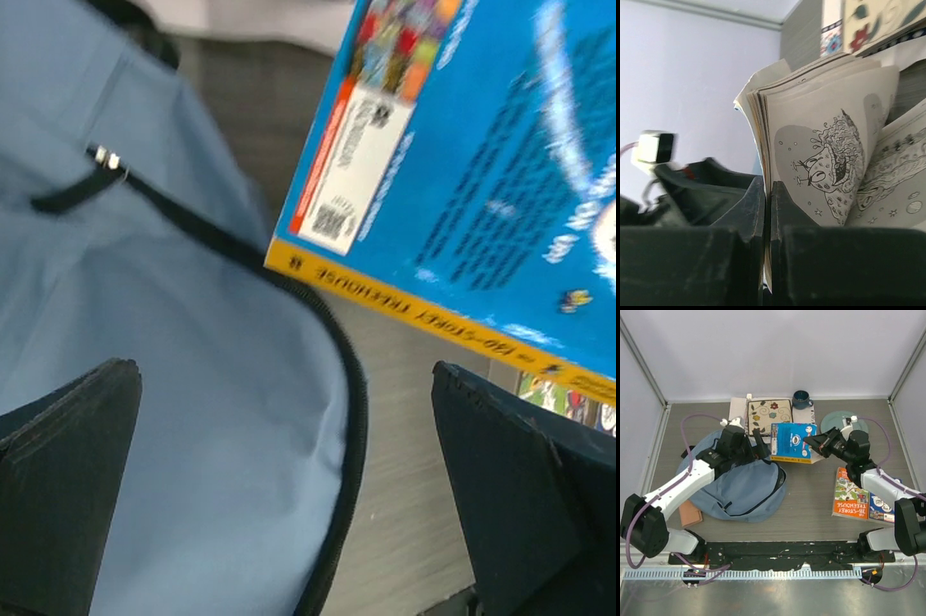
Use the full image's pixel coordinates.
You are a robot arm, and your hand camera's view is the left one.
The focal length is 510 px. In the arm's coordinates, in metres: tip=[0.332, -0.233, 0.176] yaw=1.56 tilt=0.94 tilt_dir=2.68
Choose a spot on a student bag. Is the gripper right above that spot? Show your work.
Student bag: pixel (142, 308)
Where the gripper would land: (172, 337)
Gap right in the image ≈ -0.011 m
Gap up in the image ≈ 0.014 m
Image right, in the arm's axes = (cos(yaw), sin(yaw)) = (cos(1.56), sin(1.56)) = (0.011, 1.000)
Image up, in the arm's axes = (-sin(yaw), cos(yaw)) = (-1.000, 0.011)
Move = gap right × image right + gap up × image up = -0.011 × (0.011, 1.000) + 0.014 × (-1.000, 0.011) = (-0.014, -0.011) m
Goal = tip + move = (0.332, -0.233) + (-0.014, -0.011) = (0.318, -0.244) m
Distance to move = √((-0.014)² + (-0.011)²) = 0.018 m
Lined up (within 0.02 m)? 0.018 < 0.02, so yes
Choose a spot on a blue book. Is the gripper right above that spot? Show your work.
Blue book: pixel (499, 153)
Where the gripper would land: (172, 337)
Gap right in the image ≈ 0.086 m
Gap up in the image ≈ 0.074 m
Image right, in the arm's axes = (cos(yaw), sin(yaw)) = (cos(1.56), sin(1.56)) = (0.011, 1.000)
Image up, in the arm's axes = (-sin(yaw), cos(yaw)) = (-1.000, 0.011)
Move = gap right × image right + gap up × image up = 0.086 × (0.011, 1.000) + 0.074 × (-1.000, 0.011) = (-0.073, 0.087) m
Goal = tip + move = (0.332, -0.233) + (-0.073, 0.087) = (0.259, -0.146) m
Distance to move = √((-0.073)² + 0.087²) = 0.114 m
Lined up (within 0.02 m)? 0.114 ≥ 0.02, so no
